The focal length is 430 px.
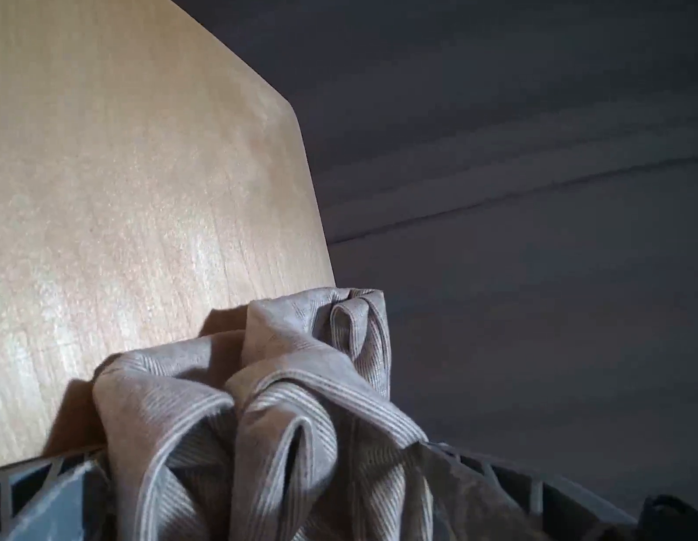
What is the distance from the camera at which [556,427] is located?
33.96 inches

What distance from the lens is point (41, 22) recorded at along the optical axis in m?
0.12

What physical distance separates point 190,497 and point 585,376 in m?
0.93

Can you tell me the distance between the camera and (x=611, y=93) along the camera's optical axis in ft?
2.73

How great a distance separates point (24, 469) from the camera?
6.8 cm

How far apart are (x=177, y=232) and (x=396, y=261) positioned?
0.77 m

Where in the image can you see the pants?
(304,535)

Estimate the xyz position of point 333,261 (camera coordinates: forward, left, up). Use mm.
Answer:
(947, 29, 23)

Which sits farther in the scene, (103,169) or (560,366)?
(560,366)

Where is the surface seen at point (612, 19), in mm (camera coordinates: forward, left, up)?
(825, -533, 507)

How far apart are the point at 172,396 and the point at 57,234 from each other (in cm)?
6.2

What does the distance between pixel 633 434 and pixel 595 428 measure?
0.264ft

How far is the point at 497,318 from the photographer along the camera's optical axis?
887 mm

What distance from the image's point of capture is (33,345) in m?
0.09

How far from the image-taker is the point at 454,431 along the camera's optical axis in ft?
2.97

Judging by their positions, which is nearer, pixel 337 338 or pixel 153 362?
pixel 153 362

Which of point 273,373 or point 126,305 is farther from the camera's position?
point 126,305

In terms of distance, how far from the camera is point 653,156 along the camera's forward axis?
0.82m
